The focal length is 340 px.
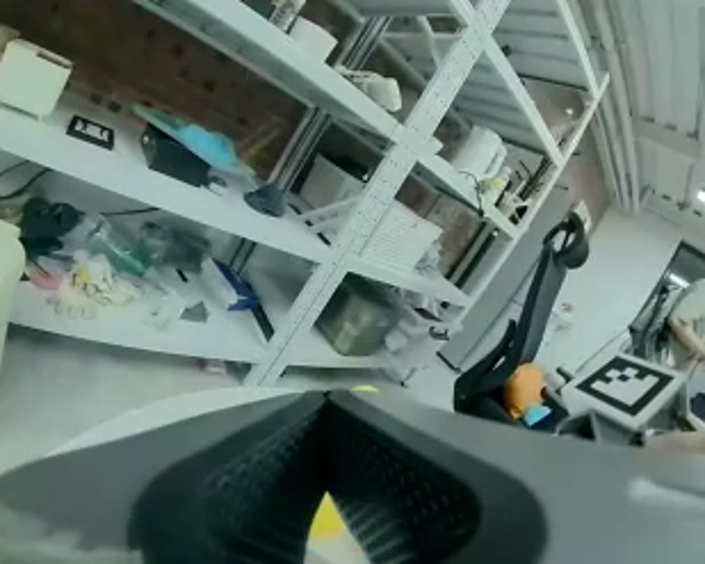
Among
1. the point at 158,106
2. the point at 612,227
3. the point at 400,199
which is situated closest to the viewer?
the point at 158,106

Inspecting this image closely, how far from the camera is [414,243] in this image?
127.5 cm

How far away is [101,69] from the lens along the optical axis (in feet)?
2.795

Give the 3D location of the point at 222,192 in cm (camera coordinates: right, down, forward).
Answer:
(-34.5, -23.1, 85.0)

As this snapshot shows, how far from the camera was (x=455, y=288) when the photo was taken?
1708mm

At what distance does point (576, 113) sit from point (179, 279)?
338.9 cm

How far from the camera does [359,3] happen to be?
1060 mm

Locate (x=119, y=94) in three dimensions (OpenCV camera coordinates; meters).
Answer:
(-0.825, -0.642, 0.936)

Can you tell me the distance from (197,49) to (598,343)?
526.6 centimetres

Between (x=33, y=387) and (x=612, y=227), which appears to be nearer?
(x=33, y=387)

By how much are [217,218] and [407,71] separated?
1.248 meters

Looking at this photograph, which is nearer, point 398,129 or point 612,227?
point 398,129

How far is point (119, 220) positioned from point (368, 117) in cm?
89.6

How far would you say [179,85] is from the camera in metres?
1.032

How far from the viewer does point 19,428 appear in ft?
1.953

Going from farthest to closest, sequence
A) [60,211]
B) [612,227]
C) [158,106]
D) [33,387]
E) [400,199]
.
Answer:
[612,227], [400,199], [158,106], [60,211], [33,387]

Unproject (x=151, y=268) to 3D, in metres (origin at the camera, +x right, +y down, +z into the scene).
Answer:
(-0.637, -0.026, 0.994)

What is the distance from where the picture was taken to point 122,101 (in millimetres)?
954

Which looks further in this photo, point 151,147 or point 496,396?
point 496,396

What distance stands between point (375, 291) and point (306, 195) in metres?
0.520

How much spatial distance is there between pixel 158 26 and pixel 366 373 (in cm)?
177.2

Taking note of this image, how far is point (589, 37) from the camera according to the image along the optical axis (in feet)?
5.751

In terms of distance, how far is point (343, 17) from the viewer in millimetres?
1181
